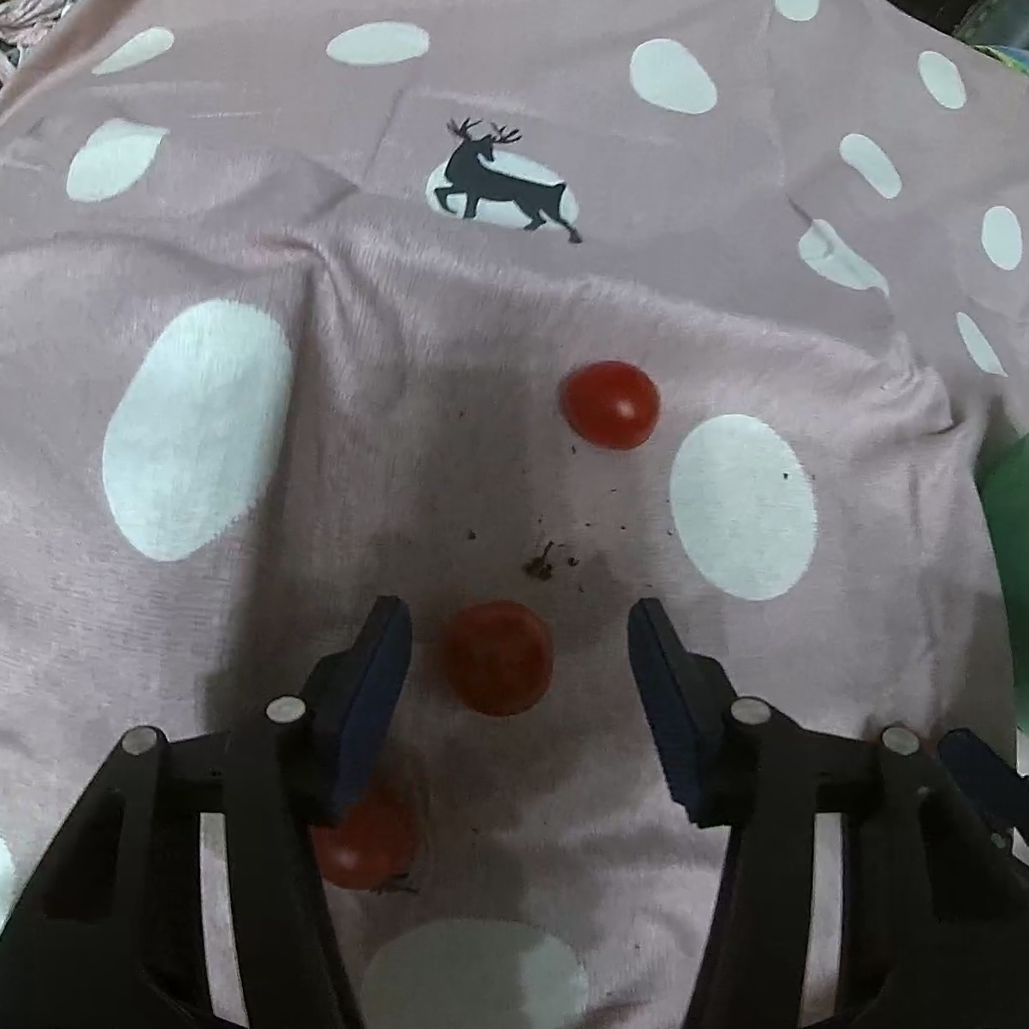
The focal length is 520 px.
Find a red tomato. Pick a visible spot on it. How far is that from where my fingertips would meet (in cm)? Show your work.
Where the fingertips would meet: at (527, 616), depth ≈ 13.1 cm
Red tomato: at (609, 399), depth ≈ 15.3 cm
Ahead = object depth - fingertip depth = 15.3 - 13.1 = 2.2 cm
Right of the fingertips ≈ 2.4 cm
Down from the fingertips ≈ -5.8 cm
Straight-line distance = sqrt(ahead^2 + right^2 + down^2) = sqrt(2.2^2 + 2.4^2 + (-5.8)^2) = 6.7 cm
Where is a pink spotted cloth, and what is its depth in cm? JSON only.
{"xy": [187, 381], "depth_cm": 11.8}
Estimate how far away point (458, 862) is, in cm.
10.8
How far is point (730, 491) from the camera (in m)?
0.176
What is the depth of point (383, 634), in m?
0.100
